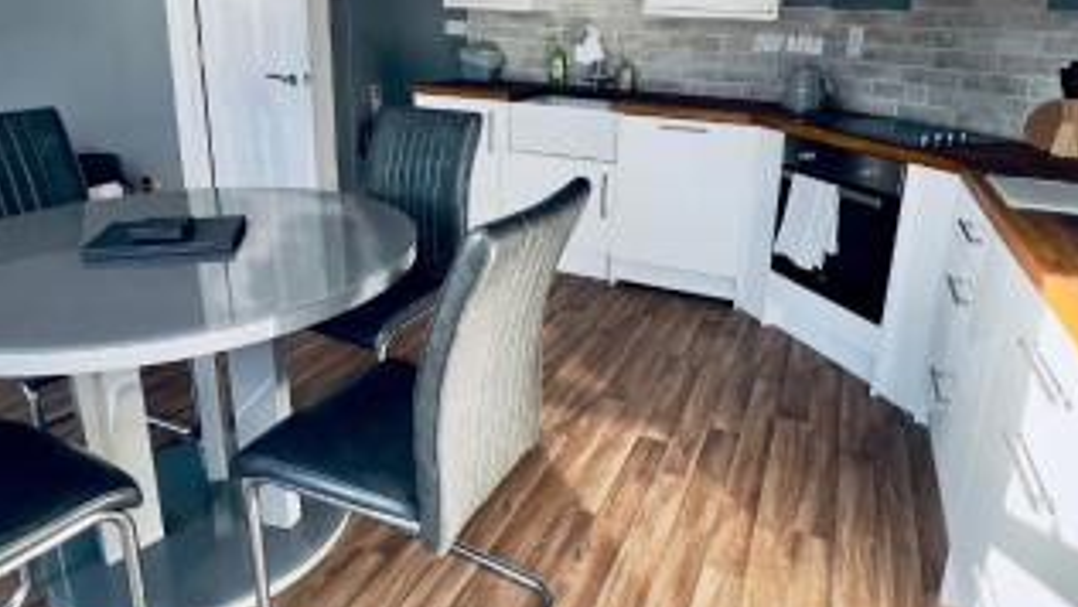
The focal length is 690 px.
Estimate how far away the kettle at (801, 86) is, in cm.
302.1
